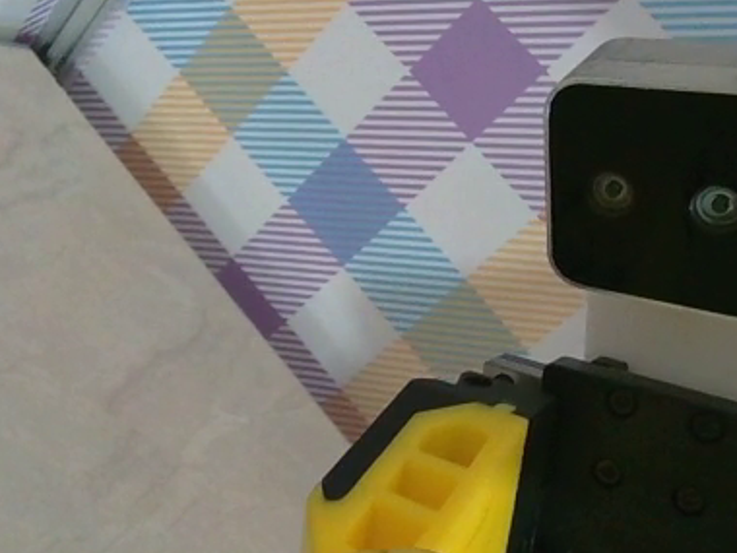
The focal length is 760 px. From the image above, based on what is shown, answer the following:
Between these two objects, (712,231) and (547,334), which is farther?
(547,334)

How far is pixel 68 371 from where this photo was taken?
51.5 centimetres

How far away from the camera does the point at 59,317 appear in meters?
0.544

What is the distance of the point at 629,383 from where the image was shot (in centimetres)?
14.7

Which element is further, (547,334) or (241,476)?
(547,334)

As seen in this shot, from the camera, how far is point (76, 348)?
0.537 m

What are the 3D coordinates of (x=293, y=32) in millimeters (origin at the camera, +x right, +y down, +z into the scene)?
(-71, -232, 734)

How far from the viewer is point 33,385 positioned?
48.8cm

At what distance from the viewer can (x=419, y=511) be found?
122 millimetres

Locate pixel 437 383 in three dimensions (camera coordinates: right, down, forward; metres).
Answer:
(0.014, 0.022, 0.153)

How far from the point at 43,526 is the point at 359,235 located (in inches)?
15.89

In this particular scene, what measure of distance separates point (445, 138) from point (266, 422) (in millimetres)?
297

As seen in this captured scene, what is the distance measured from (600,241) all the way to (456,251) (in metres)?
0.567

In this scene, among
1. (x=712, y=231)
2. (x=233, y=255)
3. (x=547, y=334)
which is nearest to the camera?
(x=712, y=231)

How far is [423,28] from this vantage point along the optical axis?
0.687m

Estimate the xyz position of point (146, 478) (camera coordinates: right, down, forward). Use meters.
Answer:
(-0.147, 0.134, 0.501)

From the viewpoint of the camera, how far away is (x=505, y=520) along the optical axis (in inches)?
5.39

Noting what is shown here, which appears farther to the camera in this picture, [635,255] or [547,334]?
[547,334]

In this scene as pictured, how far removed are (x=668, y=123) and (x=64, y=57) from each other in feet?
2.654

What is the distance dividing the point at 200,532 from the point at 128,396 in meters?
0.110

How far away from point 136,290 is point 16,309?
116 mm

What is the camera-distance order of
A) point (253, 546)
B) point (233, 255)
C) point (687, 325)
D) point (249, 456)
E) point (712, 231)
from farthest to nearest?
point (233, 255), point (249, 456), point (253, 546), point (687, 325), point (712, 231)

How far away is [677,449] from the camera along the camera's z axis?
14.3 cm
